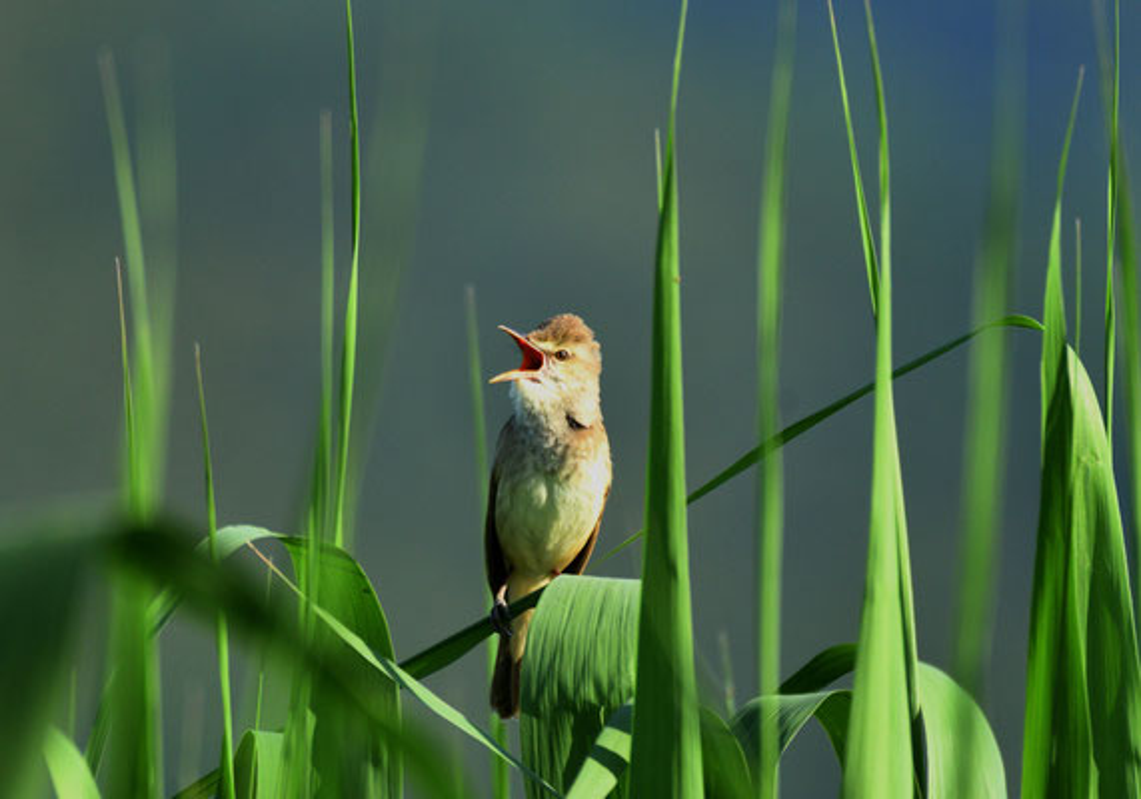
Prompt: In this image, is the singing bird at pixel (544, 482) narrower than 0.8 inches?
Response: Nope.

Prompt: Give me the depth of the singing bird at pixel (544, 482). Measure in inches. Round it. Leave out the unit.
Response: 29

